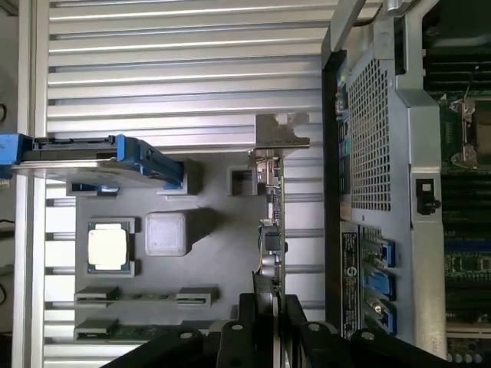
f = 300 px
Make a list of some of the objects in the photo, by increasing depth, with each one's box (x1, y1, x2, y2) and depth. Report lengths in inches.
white plastic box: [145, 212, 193, 257], 7.7 in
green RAM module: [444, 228, 491, 242], 12.0 in
green RAM module: [443, 198, 491, 211], 12.0 in
green RAM module: [442, 186, 491, 201], 12.0 in
green RAM module: [442, 209, 491, 224], 12.0 in
green motherboard: [423, 48, 491, 364], 12.2 in
gray parts tray: [75, 153, 267, 326], 13.0 in

